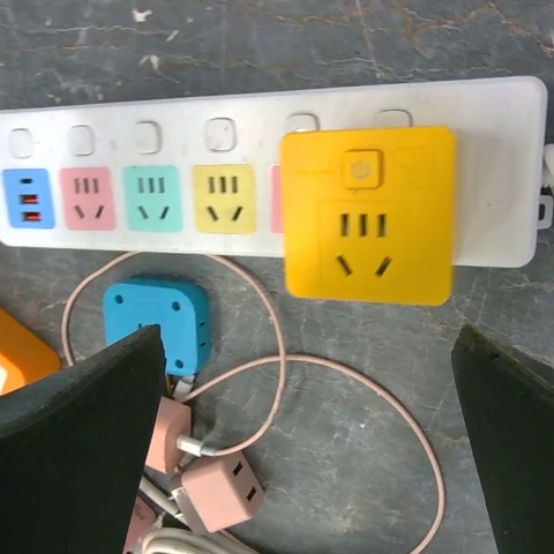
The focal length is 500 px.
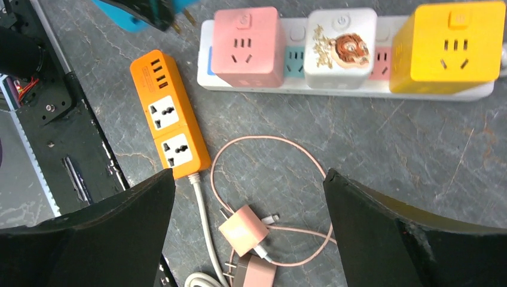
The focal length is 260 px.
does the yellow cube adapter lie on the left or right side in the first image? right
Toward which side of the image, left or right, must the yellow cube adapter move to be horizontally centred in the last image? left
